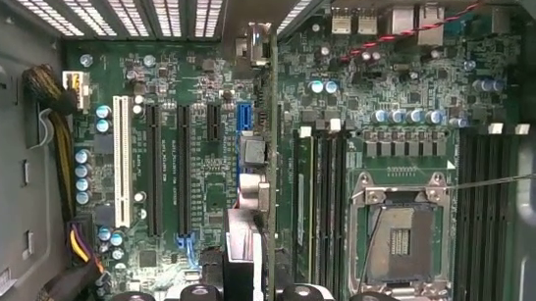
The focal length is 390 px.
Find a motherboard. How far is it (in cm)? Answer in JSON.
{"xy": [203, 85], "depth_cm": 26.6}
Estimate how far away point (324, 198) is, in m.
0.274
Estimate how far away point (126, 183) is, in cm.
25.1
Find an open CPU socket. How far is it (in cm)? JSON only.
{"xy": [399, 237], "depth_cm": 28.2}
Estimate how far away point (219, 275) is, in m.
0.124
